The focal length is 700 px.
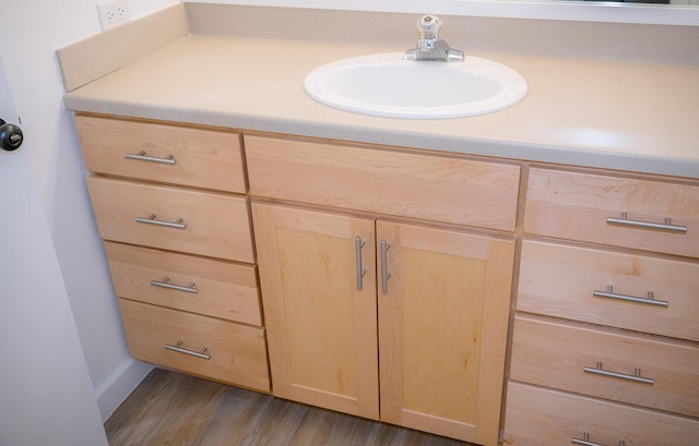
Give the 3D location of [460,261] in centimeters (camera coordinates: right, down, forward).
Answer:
(23, 8, 145)

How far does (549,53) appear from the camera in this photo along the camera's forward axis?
171cm

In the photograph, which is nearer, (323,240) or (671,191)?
(671,191)

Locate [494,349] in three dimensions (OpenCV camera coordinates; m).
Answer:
(0.31, 0.27, 1.52)

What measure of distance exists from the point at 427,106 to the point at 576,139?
1.67ft

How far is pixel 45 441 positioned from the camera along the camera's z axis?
1.52 m

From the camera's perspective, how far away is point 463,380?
5.20 feet

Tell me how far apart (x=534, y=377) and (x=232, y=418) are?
827mm

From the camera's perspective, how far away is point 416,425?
170 cm

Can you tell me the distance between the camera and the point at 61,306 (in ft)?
4.96

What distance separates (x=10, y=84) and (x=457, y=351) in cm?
111

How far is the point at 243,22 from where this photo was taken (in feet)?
6.42

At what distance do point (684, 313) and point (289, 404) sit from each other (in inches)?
41.2

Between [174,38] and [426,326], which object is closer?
[426,326]

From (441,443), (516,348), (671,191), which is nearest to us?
(671,191)

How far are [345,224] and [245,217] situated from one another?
24 centimetres

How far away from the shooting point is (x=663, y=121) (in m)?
1.34

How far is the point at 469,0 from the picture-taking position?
1.71 meters

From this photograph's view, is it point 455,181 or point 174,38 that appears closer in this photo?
point 455,181

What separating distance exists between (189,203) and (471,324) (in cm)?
70

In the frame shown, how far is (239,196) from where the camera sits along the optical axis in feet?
5.17

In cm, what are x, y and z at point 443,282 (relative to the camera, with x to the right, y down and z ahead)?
(20, 13, 149)

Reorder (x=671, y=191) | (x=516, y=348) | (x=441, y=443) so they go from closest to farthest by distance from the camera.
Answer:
(x=671, y=191) → (x=516, y=348) → (x=441, y=443)
